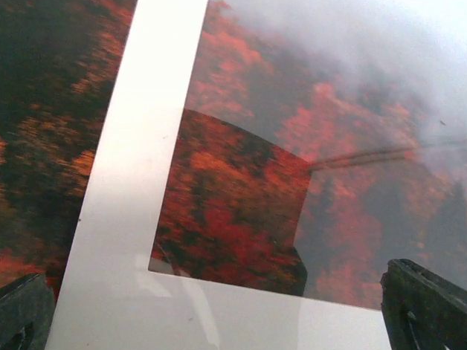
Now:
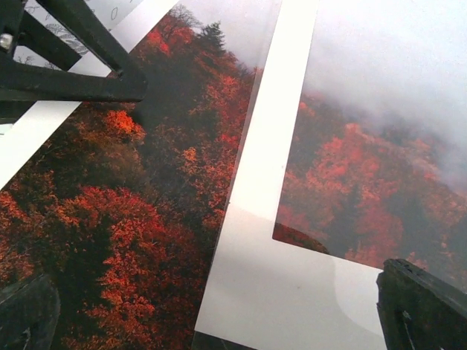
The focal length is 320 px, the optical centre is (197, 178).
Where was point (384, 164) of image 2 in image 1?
[361, 144]
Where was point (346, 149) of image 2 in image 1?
[316, 126]
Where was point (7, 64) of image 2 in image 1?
moved
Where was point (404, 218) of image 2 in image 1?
[382, 217]
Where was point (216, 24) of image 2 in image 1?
out of view
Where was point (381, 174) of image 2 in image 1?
[358, 159]
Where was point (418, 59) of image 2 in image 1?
out of view
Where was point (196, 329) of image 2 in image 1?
out of view
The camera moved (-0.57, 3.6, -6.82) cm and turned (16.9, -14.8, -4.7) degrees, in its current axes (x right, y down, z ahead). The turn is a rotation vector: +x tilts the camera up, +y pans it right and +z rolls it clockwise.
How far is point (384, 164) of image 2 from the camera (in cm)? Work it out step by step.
In image 1: (361, 144)
Lens distortion: small
Without the rotation = (361, 144) rotated by (-16.9, 14.8, 4.7) degrees = (489, 263)
Parallax in x = 489 - 384 = 105 px
Pixels from centre = 489 - 197 = 292 px
Depth = (focal length * move right - pixels from centre * move ahead) / parallax = (320 * (-0.57) - 292 * (-6.82)) / 105 = (-182.4 - (-1991.44)) / 105 = 1809.04 / 105 = 17.2 cm
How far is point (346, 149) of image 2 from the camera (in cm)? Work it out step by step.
In image 1: (316, 126)
Lens distortion: small
Without the rotation = (316, 126) rotated by (-16.9, 14.8, 4.7) degrees = (424, 236)
Parallax in y = 236 - 149 = 87 px
Pixels from centre = 236 - 178 = 58 px
Depth = (focal length * move down - pixels from centre * move ahead) / parallax = (320 * 3.6 - 58 * (-6.82)) / 87 = (1152 - (-395.56)) / 87 = 1547.56 / 87 = 17.8 cm
